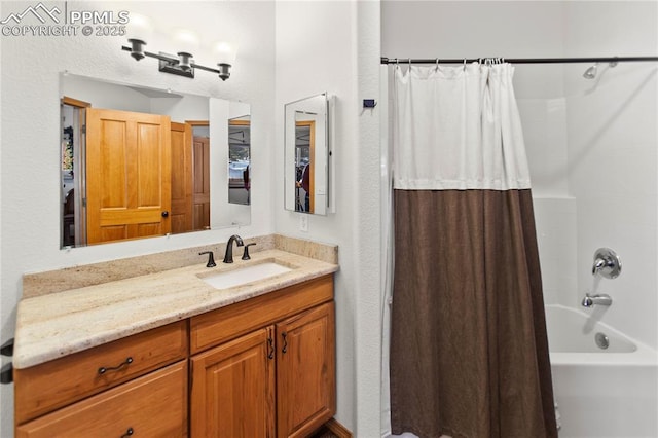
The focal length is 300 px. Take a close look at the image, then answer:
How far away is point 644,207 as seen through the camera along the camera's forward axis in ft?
5.39

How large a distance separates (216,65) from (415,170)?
1.29 metres

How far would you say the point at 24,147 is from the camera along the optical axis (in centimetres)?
121

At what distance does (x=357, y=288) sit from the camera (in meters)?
1.57

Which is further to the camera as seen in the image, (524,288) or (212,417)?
(524,288)

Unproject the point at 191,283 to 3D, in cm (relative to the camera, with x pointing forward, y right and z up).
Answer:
(141, -63, -30)

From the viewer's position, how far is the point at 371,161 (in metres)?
1.55

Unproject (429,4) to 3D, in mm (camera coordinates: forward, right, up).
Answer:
(2107, 693, 1482)

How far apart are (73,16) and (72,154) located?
1.96 ft

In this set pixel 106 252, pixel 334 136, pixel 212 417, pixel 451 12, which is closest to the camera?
pixel 212 417

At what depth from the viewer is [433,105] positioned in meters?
1.62

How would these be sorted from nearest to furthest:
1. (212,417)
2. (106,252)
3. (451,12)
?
(212,417), (106,252), (451,12)

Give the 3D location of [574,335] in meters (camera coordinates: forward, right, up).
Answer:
(2.02, 1.63, -0.77)

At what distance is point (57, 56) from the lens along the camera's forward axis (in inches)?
50.7

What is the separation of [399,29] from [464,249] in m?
1.57

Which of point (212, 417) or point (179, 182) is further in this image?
point (179, 182)

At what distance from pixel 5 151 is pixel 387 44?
2.10m

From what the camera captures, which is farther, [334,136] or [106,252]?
[334,136]

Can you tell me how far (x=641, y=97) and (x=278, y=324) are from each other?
2284mm

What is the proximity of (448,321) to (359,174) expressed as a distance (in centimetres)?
91

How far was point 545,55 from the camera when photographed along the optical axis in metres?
2.17

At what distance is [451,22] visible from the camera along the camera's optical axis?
2117 millimetres

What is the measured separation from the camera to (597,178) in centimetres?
193
